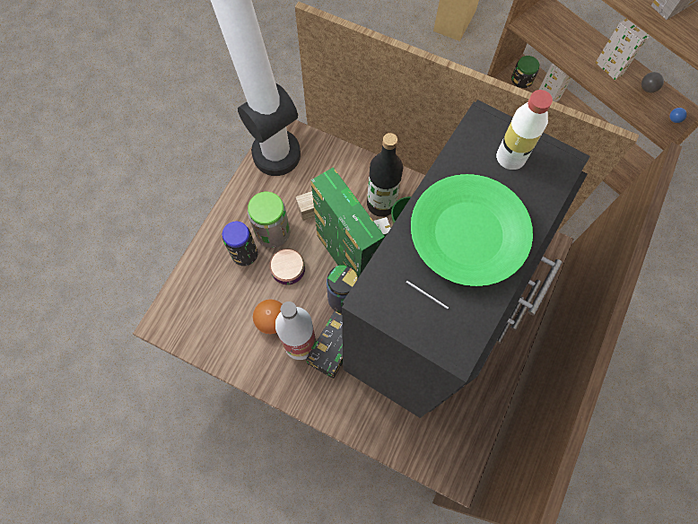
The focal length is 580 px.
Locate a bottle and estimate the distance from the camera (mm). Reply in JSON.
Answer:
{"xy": [384, 178], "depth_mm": 1291}

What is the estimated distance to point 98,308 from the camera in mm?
2004

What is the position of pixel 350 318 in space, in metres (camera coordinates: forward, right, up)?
(0.869, 0.002, -0.085)

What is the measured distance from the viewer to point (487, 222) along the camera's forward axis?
88.7 centimetres

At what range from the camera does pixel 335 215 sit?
3.812ft

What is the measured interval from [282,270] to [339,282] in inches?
7.59

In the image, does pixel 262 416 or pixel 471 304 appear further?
pixel 262 416

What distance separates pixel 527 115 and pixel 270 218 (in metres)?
0.67

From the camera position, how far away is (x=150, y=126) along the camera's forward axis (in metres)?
2.26

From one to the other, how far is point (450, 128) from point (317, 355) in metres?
0.74

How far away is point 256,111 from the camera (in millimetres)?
1300

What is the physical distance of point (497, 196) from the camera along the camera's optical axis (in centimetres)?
89.1

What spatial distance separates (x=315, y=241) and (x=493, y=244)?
64.9 centimetres

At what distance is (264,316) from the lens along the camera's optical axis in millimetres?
1303

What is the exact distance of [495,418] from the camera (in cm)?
129.8

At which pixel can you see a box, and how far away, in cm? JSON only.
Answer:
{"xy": [344, 222], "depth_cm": 114.5}

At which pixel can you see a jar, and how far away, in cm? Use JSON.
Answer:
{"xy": [268, 219], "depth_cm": 130.6}

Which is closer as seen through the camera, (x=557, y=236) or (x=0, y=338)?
(x=557, y=236)

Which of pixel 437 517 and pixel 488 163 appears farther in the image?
pixel 437 517

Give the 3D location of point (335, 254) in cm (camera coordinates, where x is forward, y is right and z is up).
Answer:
(137.9, -3.3, 1.8)
